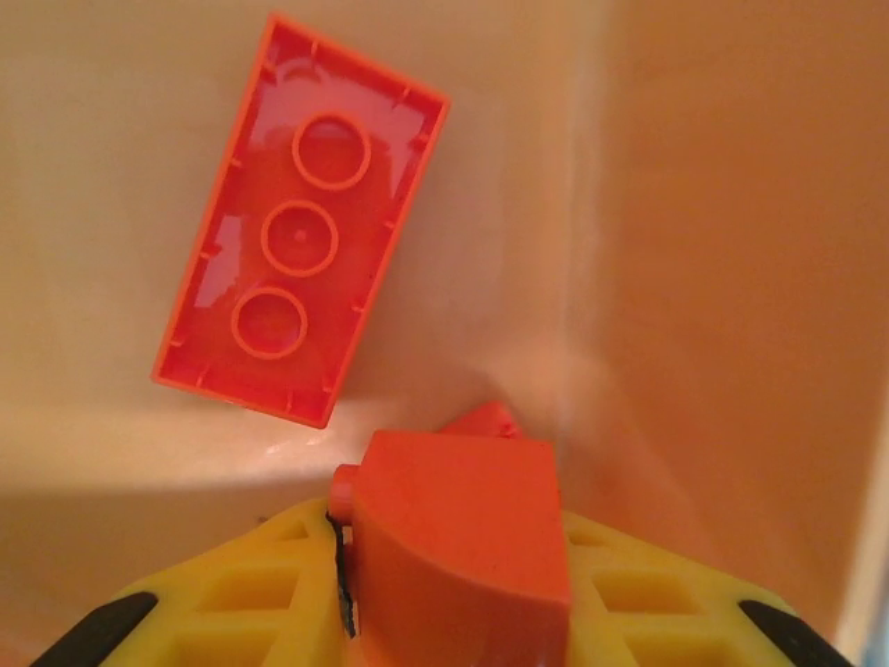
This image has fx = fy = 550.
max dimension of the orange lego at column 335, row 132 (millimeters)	62
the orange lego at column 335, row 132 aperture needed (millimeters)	31
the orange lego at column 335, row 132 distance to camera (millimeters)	93
